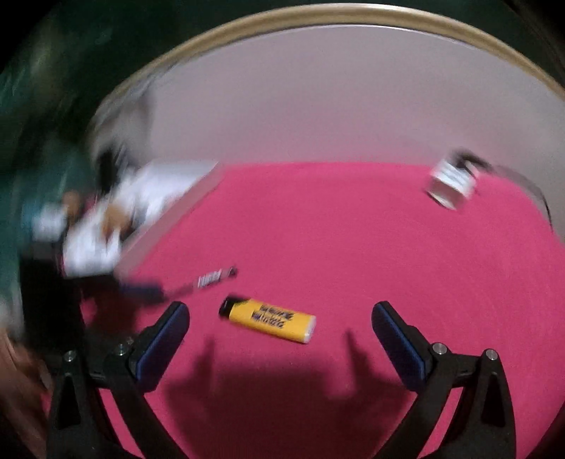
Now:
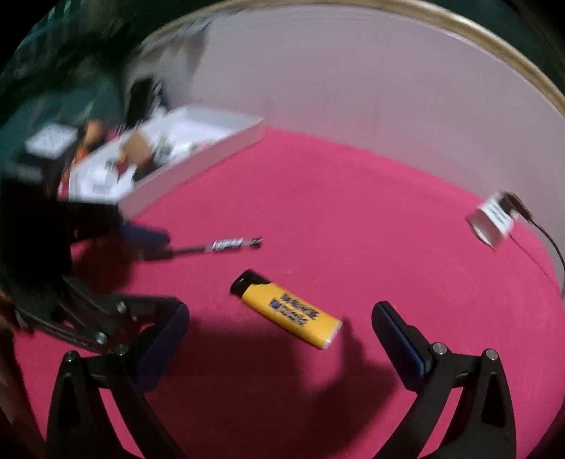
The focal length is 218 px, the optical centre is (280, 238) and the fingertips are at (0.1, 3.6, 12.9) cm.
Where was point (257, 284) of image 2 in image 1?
[239, 303]
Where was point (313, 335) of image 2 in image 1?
[293, 332]
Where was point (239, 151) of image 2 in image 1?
[205, 195]
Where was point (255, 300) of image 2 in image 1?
[239, 317]
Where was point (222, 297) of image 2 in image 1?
[214, 323]
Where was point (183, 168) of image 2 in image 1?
[160, 222]
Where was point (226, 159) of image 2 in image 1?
[195, 205]
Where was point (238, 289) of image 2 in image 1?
[224, 312]
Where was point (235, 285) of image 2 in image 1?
[221, 309]
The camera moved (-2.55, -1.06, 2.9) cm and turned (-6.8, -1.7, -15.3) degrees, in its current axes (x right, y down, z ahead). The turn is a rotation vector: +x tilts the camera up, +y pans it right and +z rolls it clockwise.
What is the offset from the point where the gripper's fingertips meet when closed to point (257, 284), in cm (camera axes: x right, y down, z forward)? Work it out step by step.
In image 1: (239, 303)
Lens distortion: too large to triangulate
Depth ≈ 16.4 cm
Right of the camera = (x - centre x) × depth / focal length = (257 - 280) × 16.4 / 218 = -1.7 cm
Down from the camera = (y - centre y) × depth / focal length = (284 - 238) × 16.4 / 218 = 3.5 cm
From the fingertips = (right, down, depth) - fingertips = (-1.7, 3.5, 16.4) - (0.1, 3.6, 12.9) = (-1.8, -0.1, 3.5) cm
Between the fingers? no
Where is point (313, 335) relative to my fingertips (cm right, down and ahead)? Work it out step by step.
In image 1: (293, 332)
Lens distortion: too large to triangulate
Depth ≈ 14.0 cm
Right of the camera ≈ 2.3 cm
Down from the camera ≈ 6.7 cm
From the fingertips = (right, down, depth) - fingertips = (2.3, 6.7, 14.0) - (0.1, 3.6, 12.9) = (2.2, 3.1, 1.1) cm
Between the fingers? no
